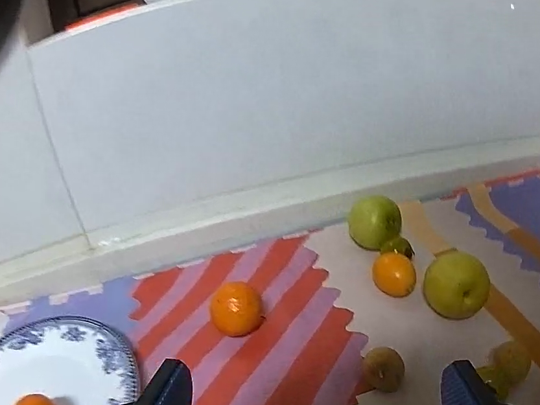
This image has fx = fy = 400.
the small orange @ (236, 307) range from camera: 283 millimeters
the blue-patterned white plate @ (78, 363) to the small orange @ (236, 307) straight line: 145 millimeters
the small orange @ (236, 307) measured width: 38 millimeters
